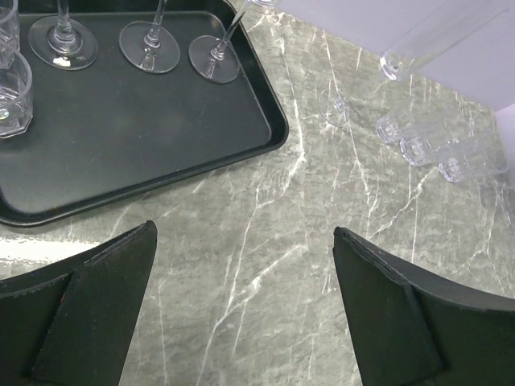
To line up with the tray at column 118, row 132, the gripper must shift left.
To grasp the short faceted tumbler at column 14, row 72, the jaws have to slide left.
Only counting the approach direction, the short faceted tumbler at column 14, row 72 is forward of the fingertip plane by 7.5 inches.
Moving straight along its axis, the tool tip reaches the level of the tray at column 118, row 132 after 7.4 inches.
